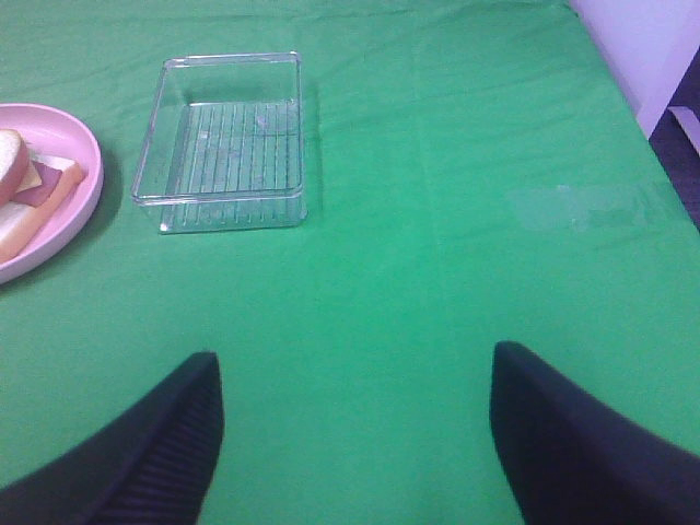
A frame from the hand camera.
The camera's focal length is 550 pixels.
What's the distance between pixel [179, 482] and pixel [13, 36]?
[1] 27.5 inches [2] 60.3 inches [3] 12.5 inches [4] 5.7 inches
1

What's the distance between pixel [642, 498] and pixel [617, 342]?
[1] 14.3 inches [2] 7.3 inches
1

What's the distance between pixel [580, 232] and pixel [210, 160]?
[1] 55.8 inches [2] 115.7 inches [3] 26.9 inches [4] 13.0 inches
4

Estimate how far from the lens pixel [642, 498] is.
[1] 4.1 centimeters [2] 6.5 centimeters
2

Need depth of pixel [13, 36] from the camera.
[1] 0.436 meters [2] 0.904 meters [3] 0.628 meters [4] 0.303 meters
3

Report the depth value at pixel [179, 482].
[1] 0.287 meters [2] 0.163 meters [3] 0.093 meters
3

